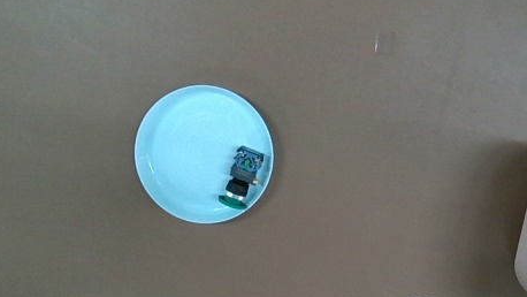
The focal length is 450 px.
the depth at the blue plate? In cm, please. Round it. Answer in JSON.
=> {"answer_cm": 60}
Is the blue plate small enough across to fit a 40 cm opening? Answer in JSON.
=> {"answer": true}
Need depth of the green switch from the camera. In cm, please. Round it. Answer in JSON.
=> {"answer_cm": 58}
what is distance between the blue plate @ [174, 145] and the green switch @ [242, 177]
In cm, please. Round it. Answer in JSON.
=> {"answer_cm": 11}
